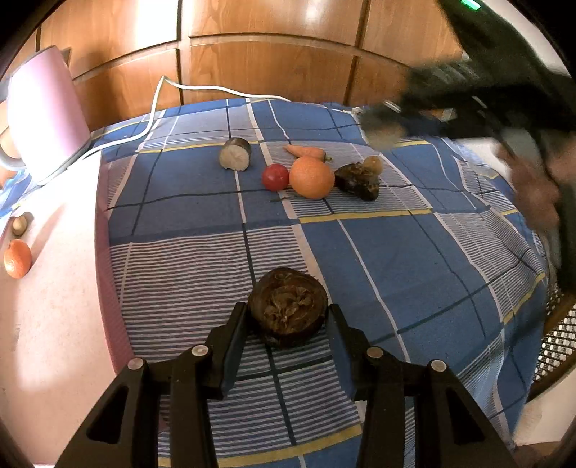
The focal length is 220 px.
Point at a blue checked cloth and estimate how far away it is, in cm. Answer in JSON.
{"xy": [187, 202], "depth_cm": 17.8}
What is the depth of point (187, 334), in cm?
10.9
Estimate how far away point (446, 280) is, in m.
0.151
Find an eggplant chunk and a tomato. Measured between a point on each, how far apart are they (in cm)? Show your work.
Eggplant chunk: at (236, 154), depth ~ 20.3 cm
Tomato: at (275, 177), depth ~ 19.0 cm
Offset in the image plane ~ 5.2 cm
Depth offset = 20.3 - 19.0 = 1.3 cm
Total distance = sqrt(offset in the image plane**2 + depth offset**2) = sqrt(5.2**2 + 1.3**2) = 5.4 cm
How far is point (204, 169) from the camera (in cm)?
21.2
